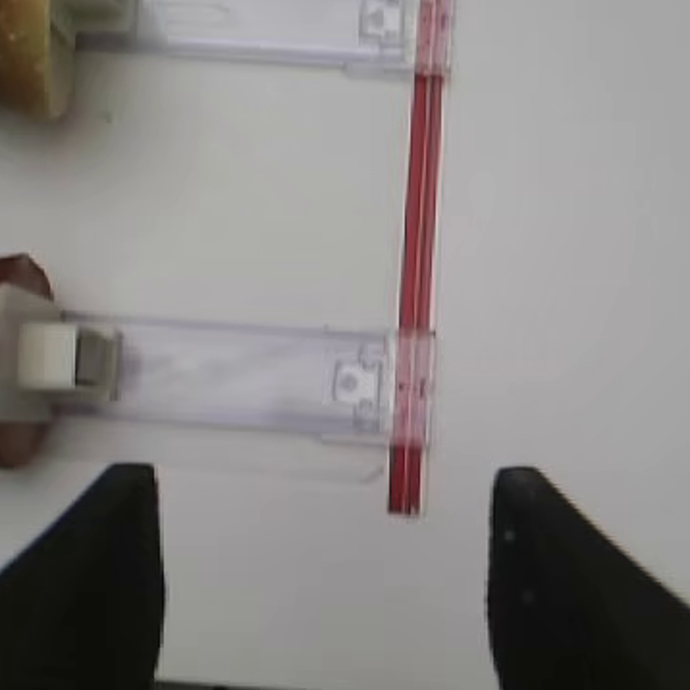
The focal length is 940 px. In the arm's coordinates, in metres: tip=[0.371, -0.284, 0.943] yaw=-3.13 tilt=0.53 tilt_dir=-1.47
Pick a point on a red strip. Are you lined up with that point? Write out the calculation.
Red strip: at (409, 471)
Where the gripper would land: (352, 469)
Gap right in the image ~ 0.018 m
Gap up in the image ~ 0.000 m
Image right, in the arm's axes = (cos(yaw), sin(yaw)) = (cos(-3.13), sin(-3.13)) = (-1.000, -0.012)
Image up, in the arm's axes = (-sin(yaw), cos(yaw)) = (0.012, -1.000)
Move = gap right * image right + gap up * image up = 0.018 * (-1.000, -0.012) + 0.000 * (0.012, -1.000) = (-0.018, 0.000) m
Target = tip + move = (0.371, -0.284) + (-0.018, 0.000) = (0.353, -0.284) m
Length of the move = sqrt((-0.018)**2 + 0.000**2) = 0.018 m
Lined up (within 0.02 m)? 0.018 < 0.02, so yes
